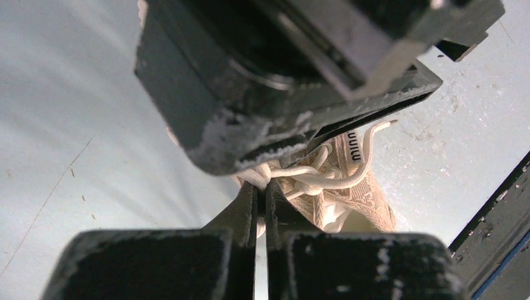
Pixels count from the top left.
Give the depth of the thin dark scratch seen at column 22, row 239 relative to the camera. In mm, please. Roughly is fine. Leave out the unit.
188
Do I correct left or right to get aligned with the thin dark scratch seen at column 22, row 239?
left
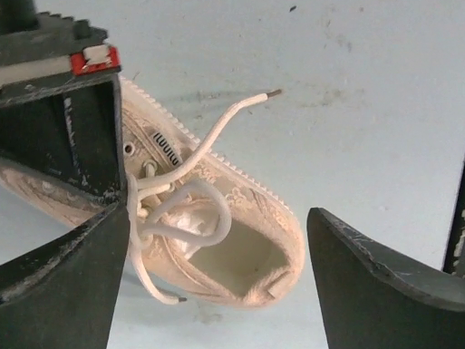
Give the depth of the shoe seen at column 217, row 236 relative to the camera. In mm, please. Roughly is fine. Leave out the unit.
210
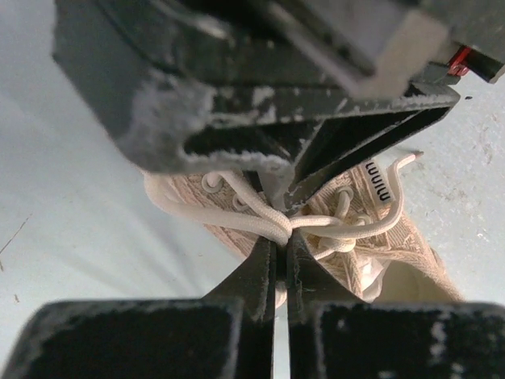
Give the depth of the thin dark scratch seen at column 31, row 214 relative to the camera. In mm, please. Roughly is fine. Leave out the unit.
179
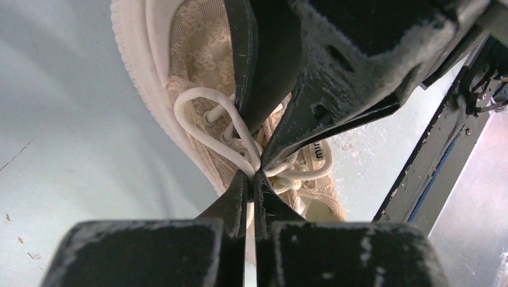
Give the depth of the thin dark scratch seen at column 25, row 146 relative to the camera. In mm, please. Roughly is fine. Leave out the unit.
147
